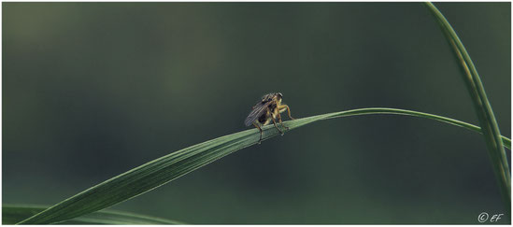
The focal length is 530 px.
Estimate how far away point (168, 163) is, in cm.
9.4
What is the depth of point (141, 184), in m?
0.091
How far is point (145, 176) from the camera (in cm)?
9.1
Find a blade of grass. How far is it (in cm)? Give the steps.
Pixel: (194, 161)
Endpoints: (22, 220), (505, 138)
Size in pixels = sqrt((505 - 22)^2 + (220 - 138)^2) = 490 px
Physical size: about 8.5 cm
Distance from the camera = focal length * physical size / size in pixels = 530 * 8.5 / 490 = 9.2 cm
